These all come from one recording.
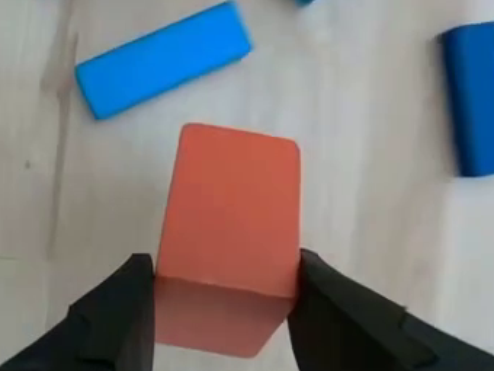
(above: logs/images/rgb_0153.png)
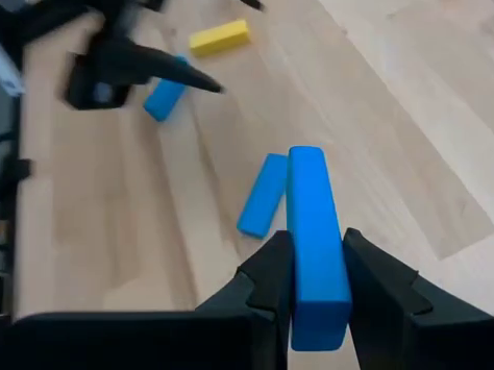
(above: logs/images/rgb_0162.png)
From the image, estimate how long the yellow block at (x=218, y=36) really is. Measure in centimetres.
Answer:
7.6 centimeters
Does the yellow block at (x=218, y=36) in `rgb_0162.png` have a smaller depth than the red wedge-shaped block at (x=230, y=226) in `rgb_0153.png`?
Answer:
Nope
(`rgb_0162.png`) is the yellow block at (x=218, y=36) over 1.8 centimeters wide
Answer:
Yep
